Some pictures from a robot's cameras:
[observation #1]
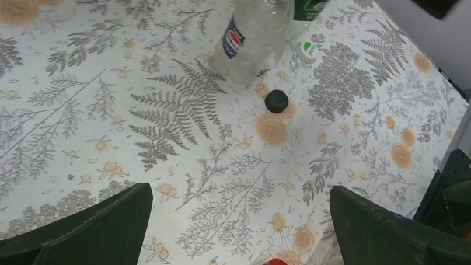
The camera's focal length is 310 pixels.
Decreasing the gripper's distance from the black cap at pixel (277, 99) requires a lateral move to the right.
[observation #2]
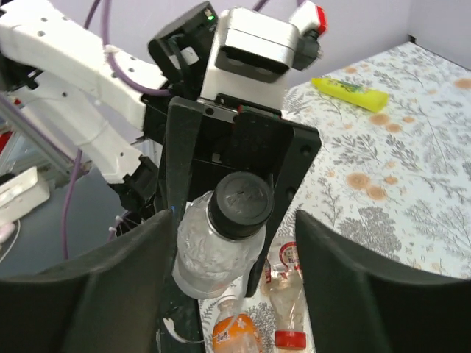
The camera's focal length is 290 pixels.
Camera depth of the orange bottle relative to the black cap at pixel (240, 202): farther.
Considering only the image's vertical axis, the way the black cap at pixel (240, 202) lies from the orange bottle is up.
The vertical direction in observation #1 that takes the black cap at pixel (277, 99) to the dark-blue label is up.
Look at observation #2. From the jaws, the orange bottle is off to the right as seen in the photo.
